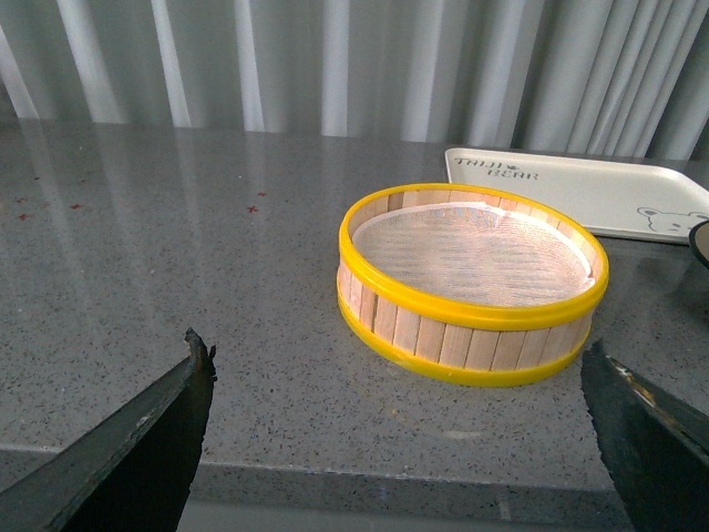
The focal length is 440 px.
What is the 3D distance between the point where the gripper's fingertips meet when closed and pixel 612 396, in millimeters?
45

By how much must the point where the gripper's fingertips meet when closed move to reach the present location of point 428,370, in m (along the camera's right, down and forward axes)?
(0.043, 0.047, 0.210)

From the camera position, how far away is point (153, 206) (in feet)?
1.75

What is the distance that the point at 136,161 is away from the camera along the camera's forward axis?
0.67 metres

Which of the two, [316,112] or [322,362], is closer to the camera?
[322,362]

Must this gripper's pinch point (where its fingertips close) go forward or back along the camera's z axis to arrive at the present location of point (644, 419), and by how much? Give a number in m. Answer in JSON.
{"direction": "back", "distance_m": 0.021}

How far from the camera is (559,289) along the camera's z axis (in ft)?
1.20

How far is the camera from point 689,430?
0.07 meters

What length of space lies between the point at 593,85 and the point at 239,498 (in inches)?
31.71

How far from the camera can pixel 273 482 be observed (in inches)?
10.10

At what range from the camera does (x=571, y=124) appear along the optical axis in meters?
0.78

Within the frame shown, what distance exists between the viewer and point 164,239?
46.5 centimetres

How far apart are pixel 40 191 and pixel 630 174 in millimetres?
879

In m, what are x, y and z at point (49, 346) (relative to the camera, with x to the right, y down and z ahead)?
(-0.225, 0.054, 0.324)

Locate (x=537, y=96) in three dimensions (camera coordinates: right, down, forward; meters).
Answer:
(0.327, -0.314, 0.780)

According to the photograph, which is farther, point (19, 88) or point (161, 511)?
point (19, 88)

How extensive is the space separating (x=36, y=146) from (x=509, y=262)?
29.34 inches

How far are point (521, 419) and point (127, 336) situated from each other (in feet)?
0.95

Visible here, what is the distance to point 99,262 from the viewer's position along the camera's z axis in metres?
0.42

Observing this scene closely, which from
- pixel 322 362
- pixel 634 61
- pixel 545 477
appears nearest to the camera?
pixel 545 477

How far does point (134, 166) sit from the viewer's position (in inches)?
25.52

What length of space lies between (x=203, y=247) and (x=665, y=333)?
43.6 centimetres

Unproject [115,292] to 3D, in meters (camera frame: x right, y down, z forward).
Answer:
(-0.208, 0.016, 0.383)

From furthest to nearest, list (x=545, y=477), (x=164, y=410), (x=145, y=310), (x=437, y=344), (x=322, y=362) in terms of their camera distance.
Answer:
(x=145, y=310), (x=322, y=362), (x=437, y=344), (x=545, y=477), (x=164, y=410)

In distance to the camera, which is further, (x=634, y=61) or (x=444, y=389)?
(x=634, y=61)

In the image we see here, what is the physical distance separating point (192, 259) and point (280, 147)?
0.38 metres

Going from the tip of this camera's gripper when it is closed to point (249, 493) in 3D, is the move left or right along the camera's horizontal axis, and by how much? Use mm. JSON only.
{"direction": "left", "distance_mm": 71}
